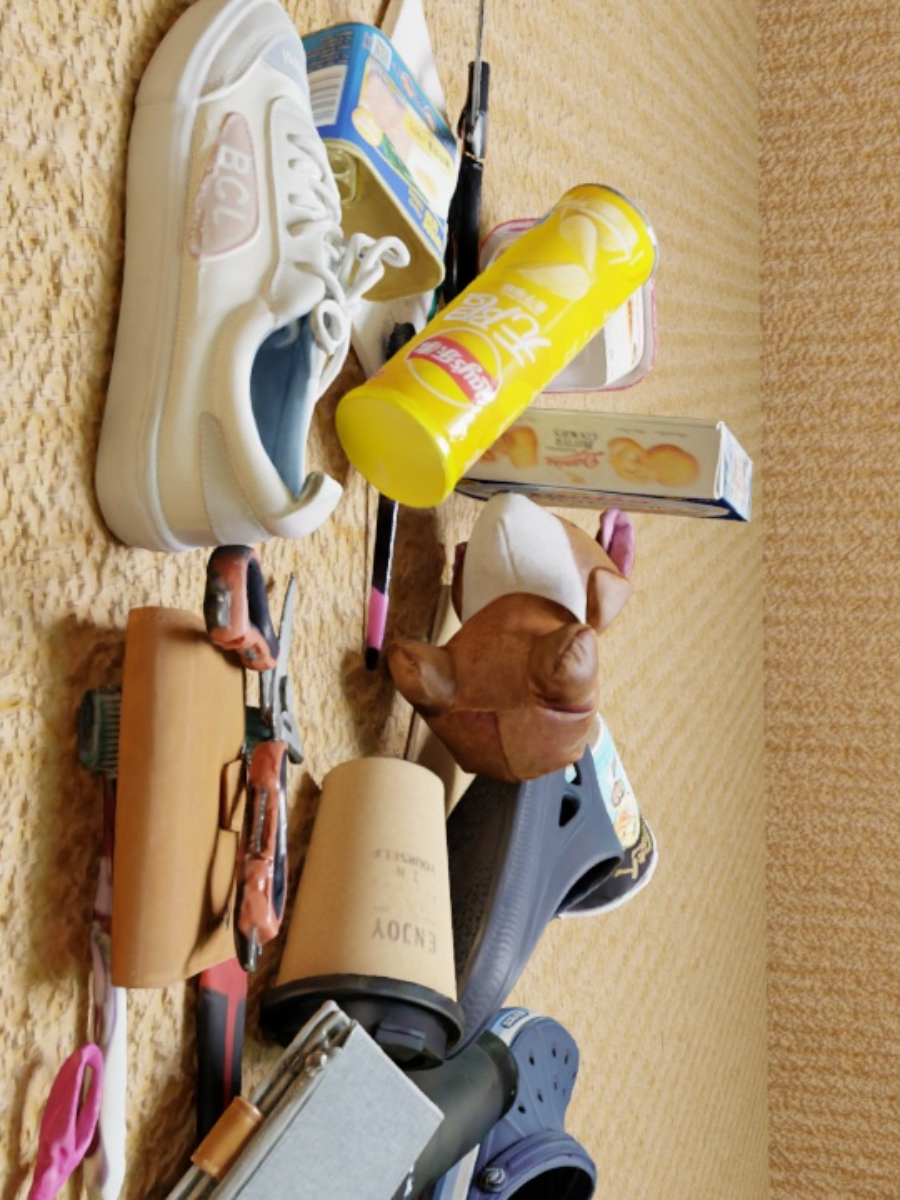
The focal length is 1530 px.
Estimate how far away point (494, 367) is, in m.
0.779
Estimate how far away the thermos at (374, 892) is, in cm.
71.6
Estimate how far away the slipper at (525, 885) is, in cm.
84.6
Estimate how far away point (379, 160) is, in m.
0.690
